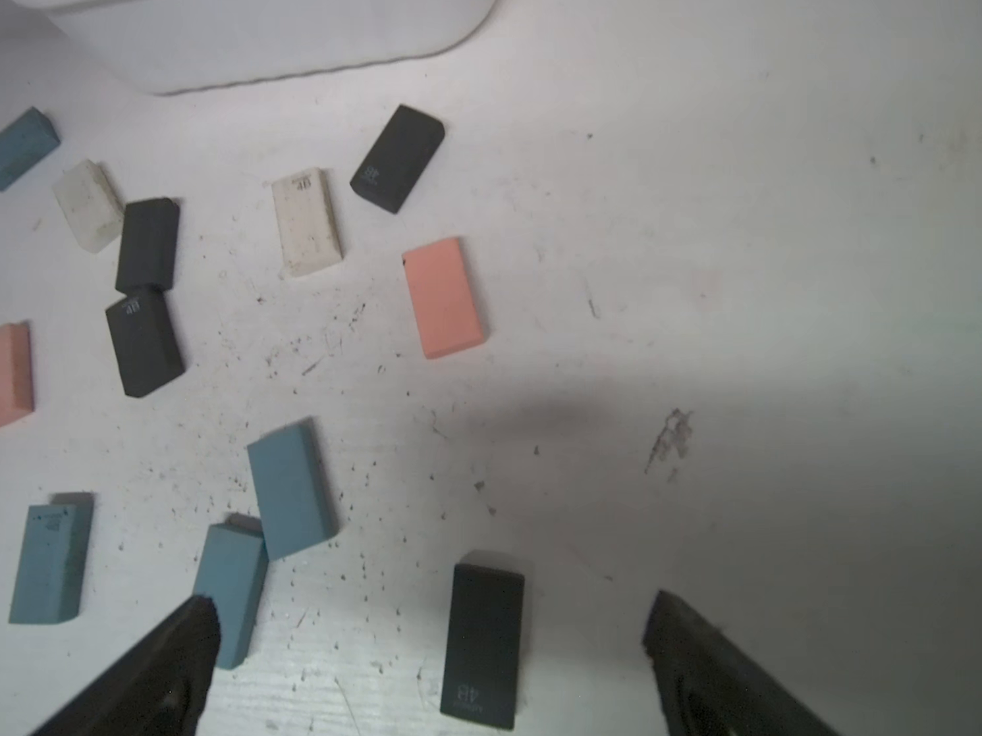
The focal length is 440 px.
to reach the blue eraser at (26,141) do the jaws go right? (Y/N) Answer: N
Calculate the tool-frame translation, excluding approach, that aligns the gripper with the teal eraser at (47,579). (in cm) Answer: left: 16.2 centimeters, then down: 7.0 centimeters
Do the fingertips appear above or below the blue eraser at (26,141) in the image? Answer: below
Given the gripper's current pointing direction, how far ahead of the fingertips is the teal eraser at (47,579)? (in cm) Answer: 6.5 centimeters
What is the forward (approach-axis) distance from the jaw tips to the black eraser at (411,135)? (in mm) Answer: 167 millimeters
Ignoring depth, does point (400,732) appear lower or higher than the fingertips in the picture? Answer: lower
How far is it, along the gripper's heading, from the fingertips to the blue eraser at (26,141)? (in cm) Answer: 21.6 centimeters
